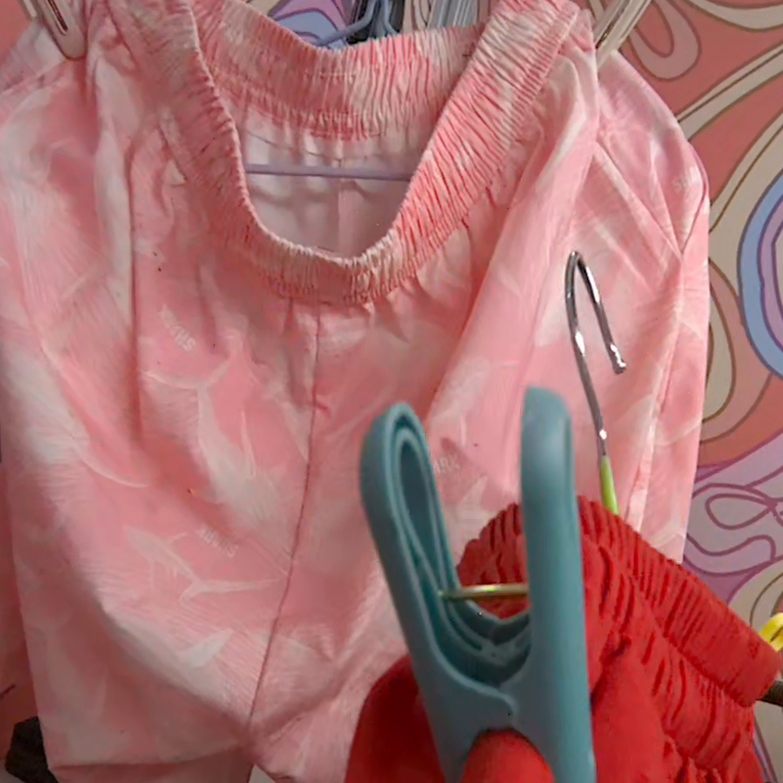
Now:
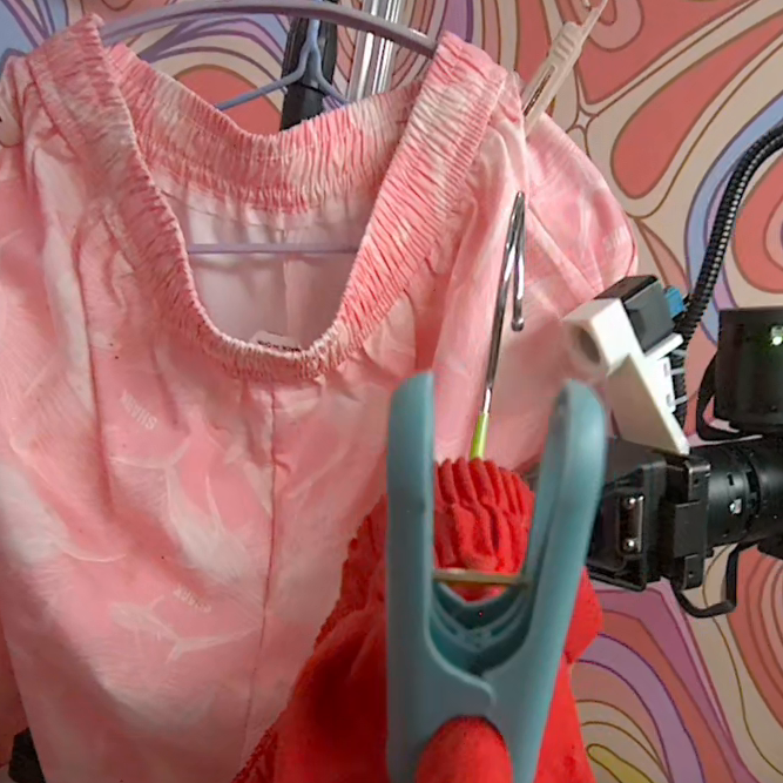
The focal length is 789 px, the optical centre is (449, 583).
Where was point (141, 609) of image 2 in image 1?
[159, 542]
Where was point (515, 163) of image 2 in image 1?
[586, 92]
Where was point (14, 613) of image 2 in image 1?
[23, 524]
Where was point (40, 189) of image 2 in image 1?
[98, 95]
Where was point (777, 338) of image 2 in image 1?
moved
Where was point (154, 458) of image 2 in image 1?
[188, 378]
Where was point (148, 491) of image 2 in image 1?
[179, 412]
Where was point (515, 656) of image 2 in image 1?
moved
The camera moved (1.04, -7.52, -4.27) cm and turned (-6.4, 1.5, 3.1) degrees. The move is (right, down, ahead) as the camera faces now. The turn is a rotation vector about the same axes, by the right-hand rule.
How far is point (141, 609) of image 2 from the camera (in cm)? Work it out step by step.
In image 1: (159, 542)
Lens distortion: small
With the camera's turn undone = (159, 542) rotated by (6.4, -1.5, -3.1) degrees = (128, 469)
Shift in y = 469 - 609 = -140 px
Pixels from centre = 469 - 583 = -114 px
Depth = (focal length × move down - pixels from centre × move ahead) / shift = (789 × (-7.52) - (-114) × (-4.27)) / (-140) = (-5933.28 - 486.78) / (-140) = -6420.06 / (-140) = 45.9 cm
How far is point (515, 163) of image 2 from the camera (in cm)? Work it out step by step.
In image 1: (586, 92)
Lens distortion: small, but non-square pixels can throw off triangulation
Estimated depth ≈ 42.0 cm
